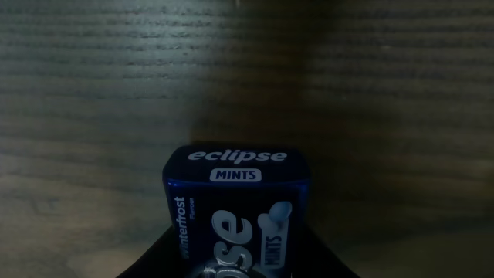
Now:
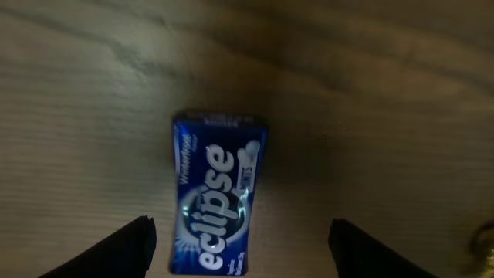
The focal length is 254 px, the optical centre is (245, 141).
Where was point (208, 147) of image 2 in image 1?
moved
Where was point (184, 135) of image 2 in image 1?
moved
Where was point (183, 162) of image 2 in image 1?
moved
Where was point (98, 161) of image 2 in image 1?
out of view
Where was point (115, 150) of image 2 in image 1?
out of view
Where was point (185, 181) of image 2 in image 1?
moved
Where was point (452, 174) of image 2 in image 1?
out of view
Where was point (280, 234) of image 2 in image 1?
out of view
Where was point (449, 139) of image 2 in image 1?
out of view
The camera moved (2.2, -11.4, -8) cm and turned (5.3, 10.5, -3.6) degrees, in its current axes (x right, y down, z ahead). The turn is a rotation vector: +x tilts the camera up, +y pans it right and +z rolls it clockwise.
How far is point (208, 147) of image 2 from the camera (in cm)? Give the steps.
Same point in image 1: it moved, so can't triangulate
Estimated depth ≈ 10.4 cm
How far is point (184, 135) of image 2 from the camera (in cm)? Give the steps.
Same point in image 1: it moved, so can't triangulate
Estimated depth ≈ 10.4 cm
